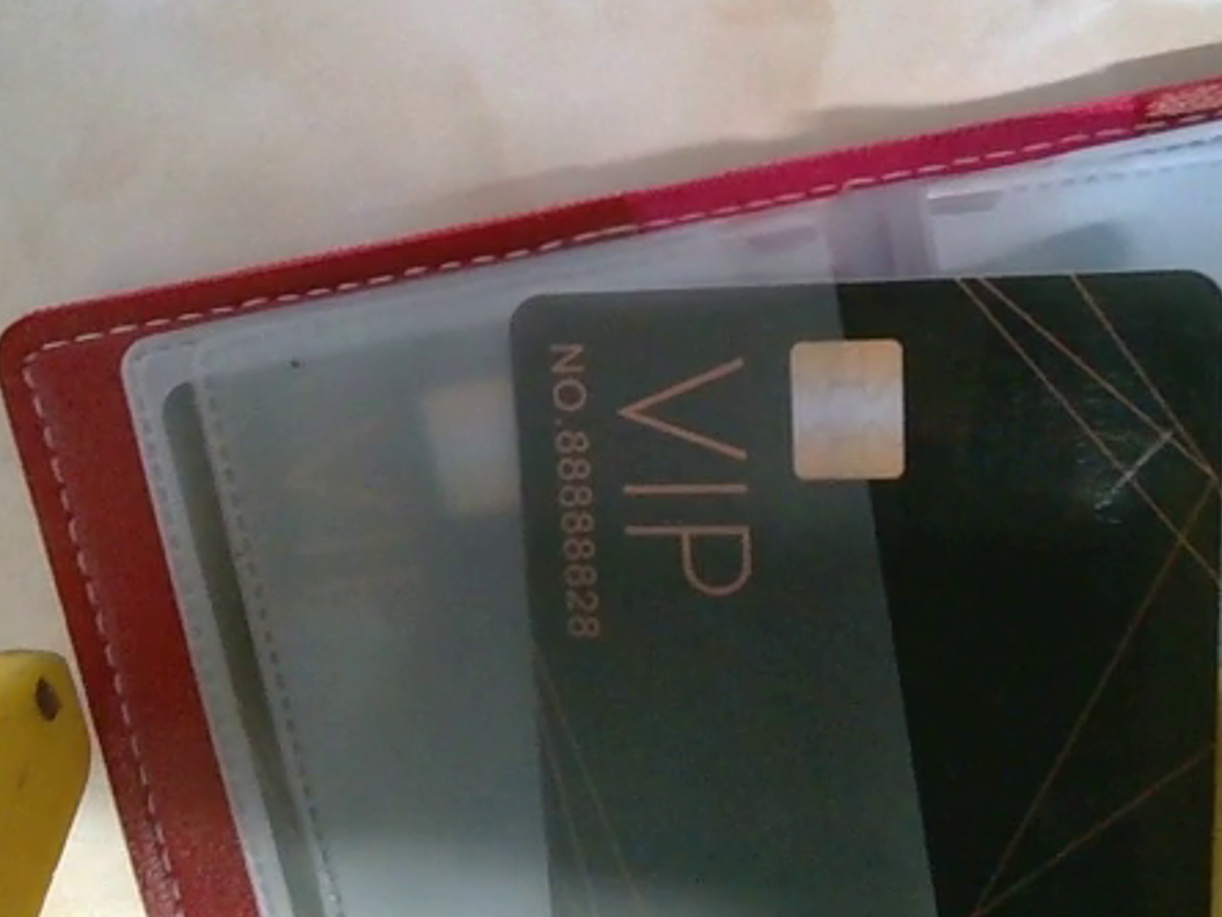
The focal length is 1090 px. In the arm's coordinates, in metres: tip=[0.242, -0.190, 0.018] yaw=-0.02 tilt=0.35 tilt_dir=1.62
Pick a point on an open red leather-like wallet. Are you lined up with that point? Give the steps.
Open red leather-like wallet: pixel (81, 480)
Going straight down, the gripper lands at: (618, 715)
Offset right in the picture ≈ -0.047 m
Offset up in the picture ≈ 0.019 m
Picture right, in the arm's axes = (cos(yaw), sin(yaw)) = (cos(-0.02), sin(-0.02)) = (1.000, -0.020)
Picture up, in the arm's axes = (-sin(yaw), cos(yaw)) = (0.020, 1.000)
Move = offset right * picture right + offset up * picture up = -0.047 * (1.000, -0.020) + 0.019 * (0.020, 1.000) = (-0.047, 0.020) m
Target = tip + move = (0.242, -0.190) + (-0.047, 0.020) = (0.195, -0.170) m
Distance to move = sqrt((-0.047)^2 + 0.020^2) = 0.051 m
Lined up (within 0.02 m)? 0.051 >= 0.02, so no
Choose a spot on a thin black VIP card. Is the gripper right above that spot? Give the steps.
Thin black VIP card: pixel (904, 563)
Going straight down, the gripper lands at: (618, 715)
Offset right in the picture ≈ 0.023 m
Offset up in the picture ≈ 0.016 m
Picture right, in the arm's axes = (cos(yaw), sin(yaw)) = (cos(-0.02), sin(-0.02)) = (1.000, -0.020)
Picture up, in the arm's axes = (-sin(yaw), cos(yaw)) = (0.020, 1.000)
Move = offset right * picture right + offset up * picture up = 0.023 * (1.000, -0.020) + 0.016 * (0.020, 1.000) = (0.023, 0.016) m
Target = tip + move = (0.242, -0.190) + (0.023, 0.016) = (0.265, -0.174) m
Distance to move = sqrt(0.023^2 + 0.016^2) = 0.028 m
Lined up (within 0.02 m)? 0.028 >= 0.02, so no
